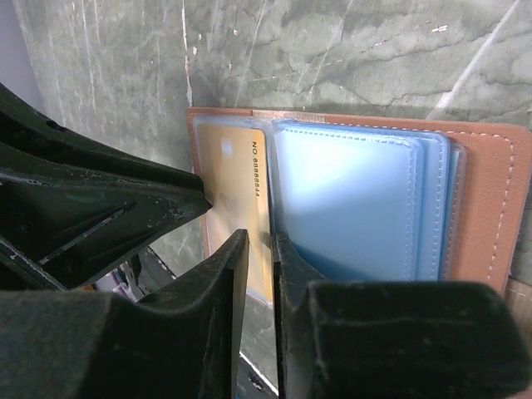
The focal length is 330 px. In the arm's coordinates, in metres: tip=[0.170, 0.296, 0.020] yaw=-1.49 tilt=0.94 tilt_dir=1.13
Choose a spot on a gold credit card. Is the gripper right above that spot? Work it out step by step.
Gold credit card: at (229, 154)
Where the gripper would land: (265, 234)
Gap right in the image ≈ -0.027 m
Gap up in the image ≈ 0.030 m
Image right, in the arm's axes = (cos(yaw), sin(yaw)) = (cos(-1.49), sin(-1.49)) = (0.081, -0.997)
Image up, in the arm's axes = (-sin(yaw), cos(yaw)) = (0.997, 0.081)
Move = gap right × image right + gap up × image up = -0.027 × (0.081, -0.997) + 0.030 × (0.997, 0.081) = (0.028, 0.029) m
New position = tip + move = (0.170, 0.296) + (0.028, 0.029) = (0.198, 0.325) m
Length of the move = √(0.028² + 0.029²) = 0.040 m
Lined up (within 0.02 m)? 0.040 ≥ 0.02, so no
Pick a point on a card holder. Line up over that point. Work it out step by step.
Card holder: at (350, 194)
Where the gripper would land: (265, 234)
Gap right in the image ≈ 0.042 m
Gap up in the image ≈ 0.035 m
Image right, in the arm's axes = (cos(yaw), sin(yaw)) = (cos(-1.49), sin(-1.49)) = (0.081, -0.997)
Image up, in the arm's axes = (-sin(yaw), cos(yaw)) = (0.997, 0.081)
Move = gap right × image right + gap up × image up = 0.042 × (0.081, -0.997) + 0.035 × (0.997, 0.081) = (0.038, -0.039) m
New position = tip + move = (0.170, 0.296) + (0.038, -0.039) = (0.208, 0.257) m
Length of the move = √(0.038² + (-0.039)²) = 0.054 m
Lined up before the move (within 0.02 m)? 0.054 ≥ 0.02, so no
